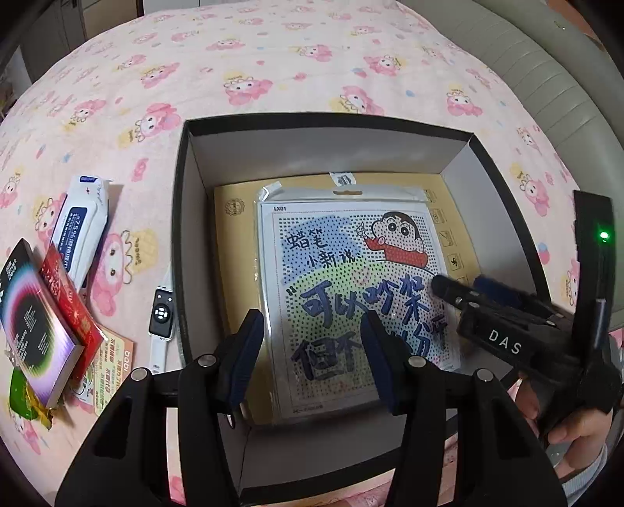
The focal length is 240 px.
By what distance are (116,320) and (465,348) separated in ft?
1.079

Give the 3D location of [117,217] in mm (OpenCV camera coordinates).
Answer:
(-205, -40, 193)

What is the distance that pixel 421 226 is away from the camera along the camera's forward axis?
0.207m

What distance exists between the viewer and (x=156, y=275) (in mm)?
185

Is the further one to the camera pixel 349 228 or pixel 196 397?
pixel 349 228

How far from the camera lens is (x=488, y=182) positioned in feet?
0.677

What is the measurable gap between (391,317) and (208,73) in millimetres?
442

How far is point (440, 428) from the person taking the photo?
0.043 metres

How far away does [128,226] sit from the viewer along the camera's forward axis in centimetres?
19.2

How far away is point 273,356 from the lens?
0.153 meters

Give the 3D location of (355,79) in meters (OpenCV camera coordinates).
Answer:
(0.081, -0.312, 0.341)

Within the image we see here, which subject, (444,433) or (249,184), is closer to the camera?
(444,433)

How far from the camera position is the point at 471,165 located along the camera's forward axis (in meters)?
0.223

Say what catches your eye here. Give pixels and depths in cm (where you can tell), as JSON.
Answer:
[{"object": "yellow card", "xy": [233, 242], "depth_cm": 18.6}, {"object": "orange leaflet", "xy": [113, 358]}, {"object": "green foil packet", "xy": [23, 397]}, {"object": "grey padded headboard", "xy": [546, 78]}, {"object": "black box", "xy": [178, 218], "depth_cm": 11.6}, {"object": "clear sleeve", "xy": [351, 281]}]

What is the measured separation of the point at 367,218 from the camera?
199mm

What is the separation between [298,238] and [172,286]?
103mm

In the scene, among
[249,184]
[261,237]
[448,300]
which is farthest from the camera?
[249,184]

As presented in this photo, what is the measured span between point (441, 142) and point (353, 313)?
20.4 cm
